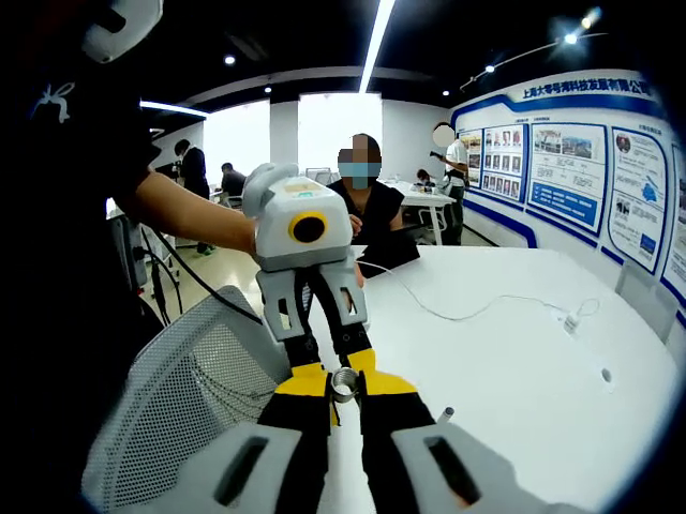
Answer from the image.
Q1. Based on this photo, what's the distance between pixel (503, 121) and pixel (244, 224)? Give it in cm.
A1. About 365 cm, straight-line.

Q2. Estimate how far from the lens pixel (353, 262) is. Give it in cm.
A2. It's roughly 20 cm from the lens.

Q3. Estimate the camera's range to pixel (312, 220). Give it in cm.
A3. The depth is 15 cm.

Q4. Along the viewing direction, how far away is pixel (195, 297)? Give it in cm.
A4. The depth is 181 cm.

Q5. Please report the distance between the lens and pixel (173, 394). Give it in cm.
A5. It's roughly 14 cm from the lens.

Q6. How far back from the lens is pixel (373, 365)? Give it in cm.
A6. Approximately 14 cm.

